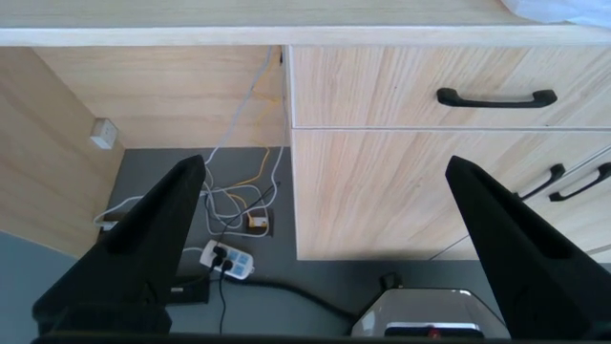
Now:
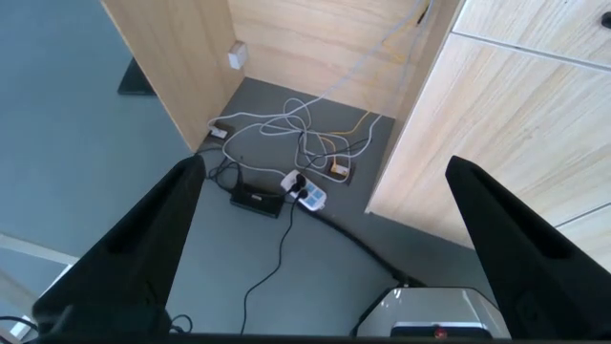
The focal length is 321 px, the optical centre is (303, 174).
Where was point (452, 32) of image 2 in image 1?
[294, 128]
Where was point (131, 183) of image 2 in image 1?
[17, 328]
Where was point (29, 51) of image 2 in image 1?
out of view
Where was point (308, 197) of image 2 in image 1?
[234, 266]
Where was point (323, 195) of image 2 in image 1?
[249, 258]
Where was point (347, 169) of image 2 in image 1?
[265, 219]
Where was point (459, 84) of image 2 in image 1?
[327, 164]
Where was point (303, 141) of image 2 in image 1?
[210, 204]
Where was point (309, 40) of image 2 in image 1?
[177, 100]
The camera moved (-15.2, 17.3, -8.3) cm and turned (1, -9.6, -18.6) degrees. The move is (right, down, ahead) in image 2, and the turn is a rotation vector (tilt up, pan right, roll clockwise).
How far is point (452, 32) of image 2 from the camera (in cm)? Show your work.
In image 1: (294, 128)
Lens distortion: small
Without the rotation = (294, 128) rotated by (-1, 9.6, 18.6) degrees = (362, 141)
Shift in y = 141 - 32 = 109 px
Pixels from centre = 141 - 174 = -33 px
Depth = (focal length * move down - pixels from centre * move ahead) / shift = (321 * 17.3 - (-33) * (-8.3)) / 109 = (5553.3 - 273.9) / 109 = 5279.4 / 109 = 48.4 cm
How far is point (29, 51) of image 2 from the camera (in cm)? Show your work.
In image 1: out of view, so can't triangulate
Depth ≈ 149.4 cm
